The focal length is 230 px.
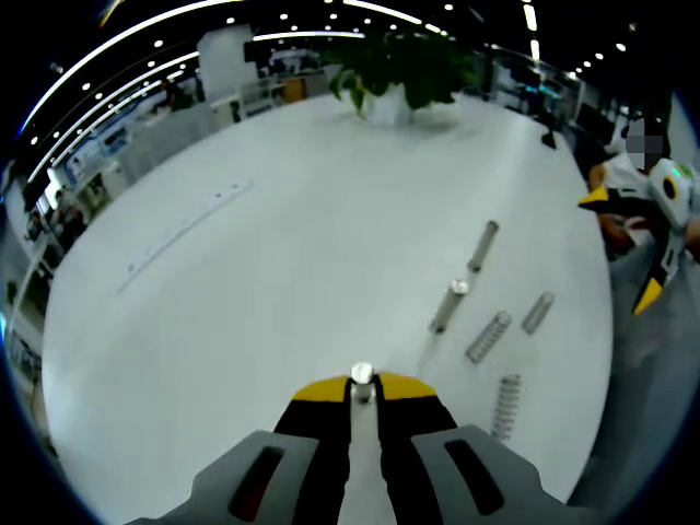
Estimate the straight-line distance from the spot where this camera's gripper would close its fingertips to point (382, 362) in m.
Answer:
0.052

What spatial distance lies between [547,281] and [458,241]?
0.121 metres

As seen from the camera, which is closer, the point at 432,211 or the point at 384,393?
the point at 384,393

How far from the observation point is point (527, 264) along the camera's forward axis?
217 mm

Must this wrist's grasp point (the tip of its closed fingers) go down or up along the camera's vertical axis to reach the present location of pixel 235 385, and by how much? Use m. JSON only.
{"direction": "down", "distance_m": 0.036}

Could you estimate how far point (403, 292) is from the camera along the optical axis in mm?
203

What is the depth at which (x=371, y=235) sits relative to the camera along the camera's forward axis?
250mm

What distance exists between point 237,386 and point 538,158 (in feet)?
2.596

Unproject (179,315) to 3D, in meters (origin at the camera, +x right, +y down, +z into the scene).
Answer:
(-0.187, 0.051, 0.190)

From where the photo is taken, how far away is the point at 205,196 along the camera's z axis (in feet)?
1.108

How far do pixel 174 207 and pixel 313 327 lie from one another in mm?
381

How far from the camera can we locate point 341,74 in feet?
1.520

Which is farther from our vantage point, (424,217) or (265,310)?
(424,217)

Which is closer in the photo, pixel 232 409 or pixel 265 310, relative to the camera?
pixel 232 409

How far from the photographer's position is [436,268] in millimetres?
219

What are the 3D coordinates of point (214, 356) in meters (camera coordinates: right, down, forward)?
(-0.124, 0.077, 0.166)

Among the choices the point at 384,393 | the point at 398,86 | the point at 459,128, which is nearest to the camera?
the point at 384,393

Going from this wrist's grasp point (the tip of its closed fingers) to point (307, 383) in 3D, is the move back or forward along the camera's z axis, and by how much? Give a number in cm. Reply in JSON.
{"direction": "forward", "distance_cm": 3.9}

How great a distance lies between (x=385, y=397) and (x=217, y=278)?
217 mm

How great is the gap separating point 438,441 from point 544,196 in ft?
1.505

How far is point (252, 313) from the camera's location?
7.61 inches

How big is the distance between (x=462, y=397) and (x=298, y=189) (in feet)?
1.052

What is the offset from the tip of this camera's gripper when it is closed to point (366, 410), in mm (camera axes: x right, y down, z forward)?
(4, 42, 25)

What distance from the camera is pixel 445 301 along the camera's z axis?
0.146 m

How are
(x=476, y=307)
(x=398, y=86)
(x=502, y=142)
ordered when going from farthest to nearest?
(x=502, y=142)
(x=398, y=86)
(x=476, y=307)

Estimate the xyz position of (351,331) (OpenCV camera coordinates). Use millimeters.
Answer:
(-4, 51, 181)

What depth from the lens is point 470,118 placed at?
65.0cm
